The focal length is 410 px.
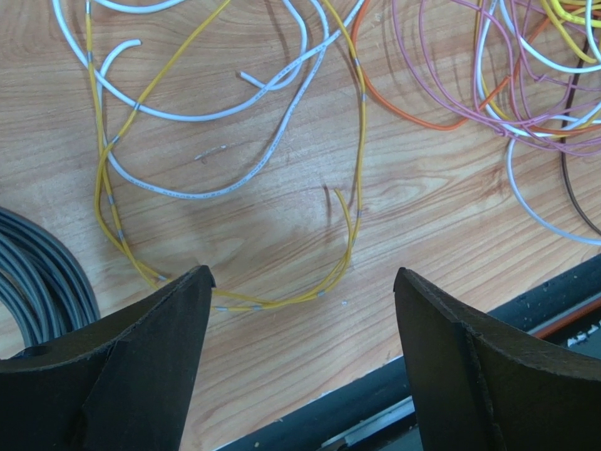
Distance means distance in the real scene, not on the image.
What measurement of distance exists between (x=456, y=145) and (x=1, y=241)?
178mm

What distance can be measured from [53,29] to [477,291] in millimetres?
204

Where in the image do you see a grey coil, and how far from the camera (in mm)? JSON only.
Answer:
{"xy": [20, 272], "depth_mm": 133}

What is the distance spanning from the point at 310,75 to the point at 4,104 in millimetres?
104

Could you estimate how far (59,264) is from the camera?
14.2cm

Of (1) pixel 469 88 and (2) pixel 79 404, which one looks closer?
(2) pixel 79 404

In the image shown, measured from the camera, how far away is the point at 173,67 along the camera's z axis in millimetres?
144

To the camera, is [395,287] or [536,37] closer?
[395,287]

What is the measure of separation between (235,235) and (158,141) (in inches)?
1.77

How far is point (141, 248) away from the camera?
15.1 cm

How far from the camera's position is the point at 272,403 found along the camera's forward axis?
177 mm

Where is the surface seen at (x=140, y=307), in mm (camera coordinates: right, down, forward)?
(-40, 21, 102)

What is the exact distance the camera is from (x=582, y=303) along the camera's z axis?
0.23m

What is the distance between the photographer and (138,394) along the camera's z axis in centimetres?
8.4

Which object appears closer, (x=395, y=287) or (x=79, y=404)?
(x=79, y=404)

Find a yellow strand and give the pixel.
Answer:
(361, 151)

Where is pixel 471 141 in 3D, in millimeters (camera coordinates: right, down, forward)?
(77, -38, 183)

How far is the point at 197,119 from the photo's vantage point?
0.489 ft

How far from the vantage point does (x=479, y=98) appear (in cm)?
18.1
